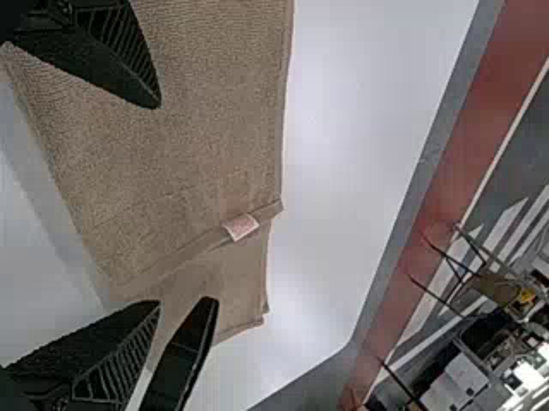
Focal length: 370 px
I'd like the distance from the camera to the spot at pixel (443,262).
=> Close to 3.86m.
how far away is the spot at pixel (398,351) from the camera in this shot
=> Estimated at 5.34m.
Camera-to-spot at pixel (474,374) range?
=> It's about 7.38m away.
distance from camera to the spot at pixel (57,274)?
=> Looks like 0.32m.
